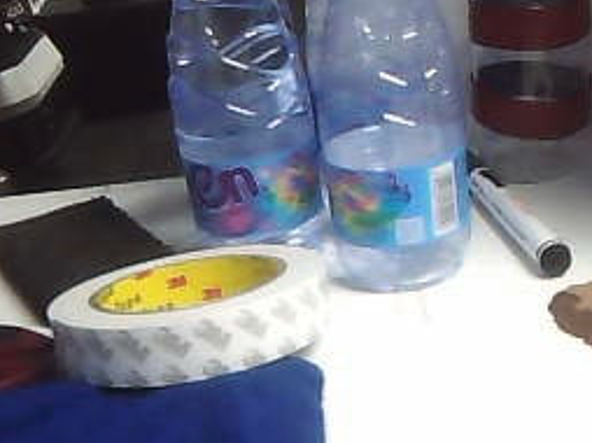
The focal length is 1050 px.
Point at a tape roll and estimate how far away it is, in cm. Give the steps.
Position in the image: (199, 313)
Edges: (57, 343), (324, 290)
Size in pixels = sqrt((324 - 57)^2 + (343 - 290)^2) = 272 px
Actual size ≈ 11.1 cm
Distance from the camera = focal length * actual size / size in pixels = 1050 * 11.1 / 272 = 42.8 cm
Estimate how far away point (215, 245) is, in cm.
53.0
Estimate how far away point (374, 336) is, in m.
0.465
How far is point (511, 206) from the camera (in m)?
0.532
